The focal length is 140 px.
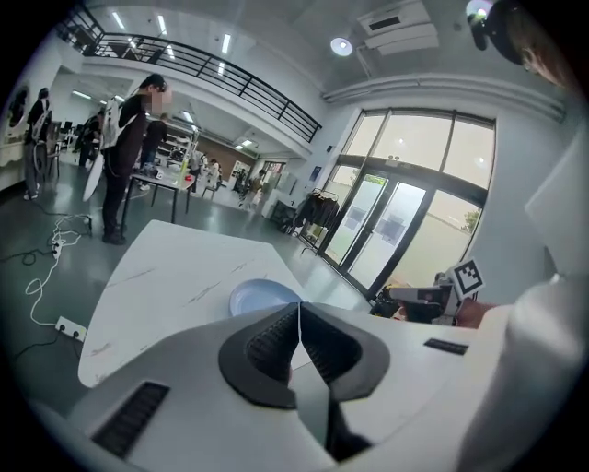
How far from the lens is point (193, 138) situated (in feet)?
8.870

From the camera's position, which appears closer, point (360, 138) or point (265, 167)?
point (360, 138)

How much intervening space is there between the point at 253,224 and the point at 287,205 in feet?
3.828

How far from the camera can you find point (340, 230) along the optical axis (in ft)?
10.956

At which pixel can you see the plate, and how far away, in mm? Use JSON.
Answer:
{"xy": [259, 296], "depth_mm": 459}

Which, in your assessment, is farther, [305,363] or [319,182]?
[319,182]

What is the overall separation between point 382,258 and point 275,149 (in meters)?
5.262

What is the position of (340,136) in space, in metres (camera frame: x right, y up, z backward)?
(1.271, 2.818, -3.405)

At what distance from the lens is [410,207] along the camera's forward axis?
219.2 cm

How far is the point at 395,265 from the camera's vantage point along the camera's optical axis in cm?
223.0

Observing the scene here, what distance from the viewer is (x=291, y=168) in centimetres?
499.4

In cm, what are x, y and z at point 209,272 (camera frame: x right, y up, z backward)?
(-31.6, -13.5, -45.0)

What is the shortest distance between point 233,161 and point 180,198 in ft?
10.172

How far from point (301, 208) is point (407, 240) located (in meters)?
2.527

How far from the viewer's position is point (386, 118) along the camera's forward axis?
2629 millimetres

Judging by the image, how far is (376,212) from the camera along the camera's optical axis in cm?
268.8

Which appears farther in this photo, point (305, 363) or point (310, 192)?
point (310, 192)

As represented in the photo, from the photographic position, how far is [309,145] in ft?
13.317
